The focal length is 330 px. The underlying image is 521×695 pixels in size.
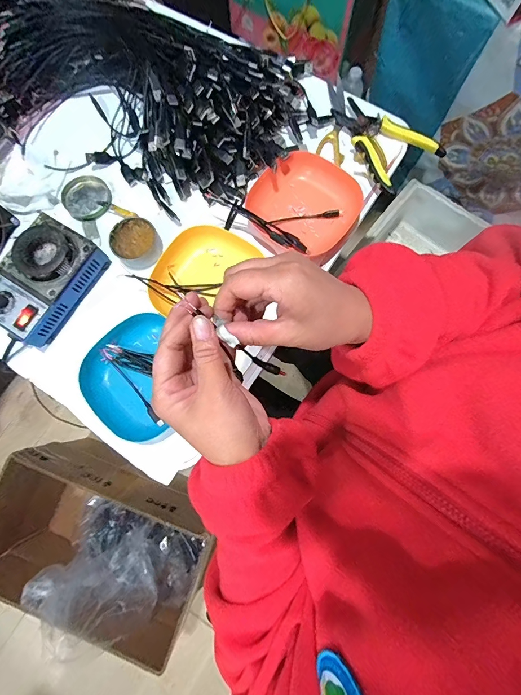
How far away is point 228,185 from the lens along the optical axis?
47.5 centimetres

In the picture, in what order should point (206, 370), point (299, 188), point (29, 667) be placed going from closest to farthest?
1. point (206, 370)
2. point (299, 188)
3. point (29, 667)

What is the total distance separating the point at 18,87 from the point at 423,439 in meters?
0.706

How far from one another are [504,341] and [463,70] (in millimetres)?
612

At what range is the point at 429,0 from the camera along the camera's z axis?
0.523 meters

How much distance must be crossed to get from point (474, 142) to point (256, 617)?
888mm

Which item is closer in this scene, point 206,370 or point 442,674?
point 442,674

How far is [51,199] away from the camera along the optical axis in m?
0.473

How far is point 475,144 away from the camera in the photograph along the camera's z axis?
2.248ft

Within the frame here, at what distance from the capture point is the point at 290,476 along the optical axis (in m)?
0.241

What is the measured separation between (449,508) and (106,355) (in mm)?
390

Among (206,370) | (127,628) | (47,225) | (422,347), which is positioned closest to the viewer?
(206,370)

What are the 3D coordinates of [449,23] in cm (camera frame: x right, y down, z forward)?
(30.6, -52.4, 53.2)

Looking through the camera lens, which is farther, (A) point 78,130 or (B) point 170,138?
(A) point 78,130

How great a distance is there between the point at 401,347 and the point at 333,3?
2.711ft

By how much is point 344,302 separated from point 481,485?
0.473ft

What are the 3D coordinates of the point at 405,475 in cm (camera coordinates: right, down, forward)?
(10.1, 8.9, 22.9)

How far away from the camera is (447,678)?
0.146 metres

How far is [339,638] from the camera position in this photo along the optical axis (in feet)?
0.612

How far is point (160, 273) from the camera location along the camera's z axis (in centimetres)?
43.8

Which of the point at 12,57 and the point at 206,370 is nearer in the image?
the point at 206,370

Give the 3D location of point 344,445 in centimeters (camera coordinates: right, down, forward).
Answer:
(7.6, 8.9, 29.8)

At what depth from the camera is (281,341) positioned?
0.252 m
